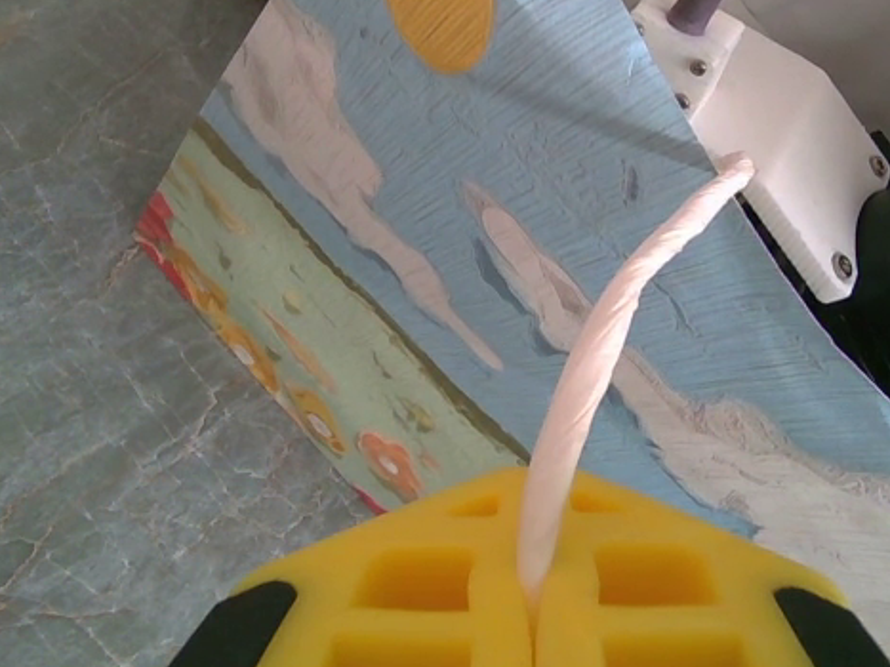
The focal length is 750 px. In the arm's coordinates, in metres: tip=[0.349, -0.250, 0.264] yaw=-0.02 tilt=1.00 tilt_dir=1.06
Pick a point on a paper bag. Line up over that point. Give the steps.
Paper bag: at (401, 187)
Spot straight below the gripper: (145, 519)
Error right in the image ≈ 0.006 m
Error up in the image ≈ 0.066 m
Image right, in the arm's axes = (cos(yaw), sin(yaw)) = (cos(-0.02), sin(-0.02)) = (1.000, -0.020)
Image up, in the arm's axes = (-sin(yaw), cos(yaw)) = (0.020, 1.000)
Move = error right × image right + error up × image up = 0.006 × (1.000, -0.020) + 0.066 × (0.020, 1.000) = (0.007, 0.066) m
Target = tip + move = (0.349, -0.250) + (0.007, 0.066) = (0.356, -0.184) m
Length of the move = √(0.007² + 0.066²) = 0.066 m
Lined up before moving (within 0.02 m)? 0.066 ≥ 0.02, so no
